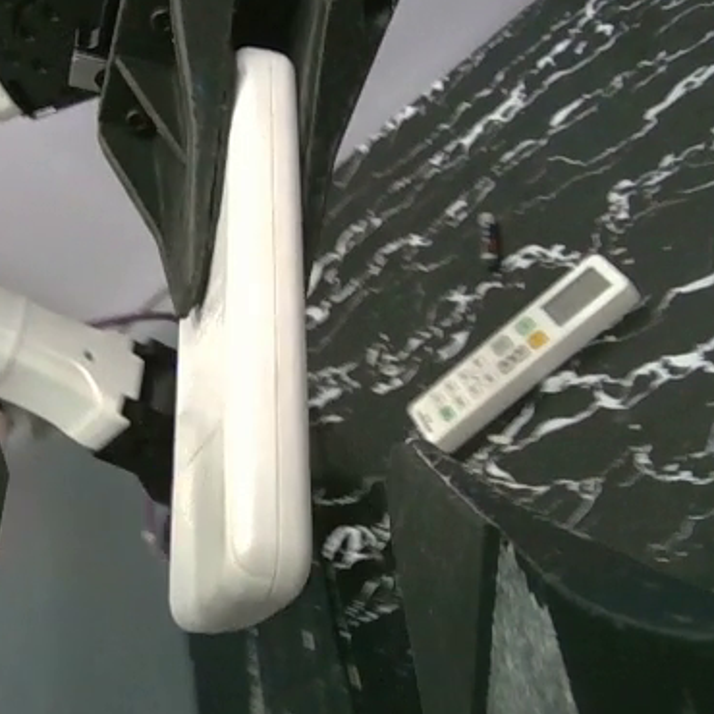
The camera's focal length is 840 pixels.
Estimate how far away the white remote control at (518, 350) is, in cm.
51.7
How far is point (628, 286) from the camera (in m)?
0.47
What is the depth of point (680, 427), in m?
0.43
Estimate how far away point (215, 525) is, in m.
0.16
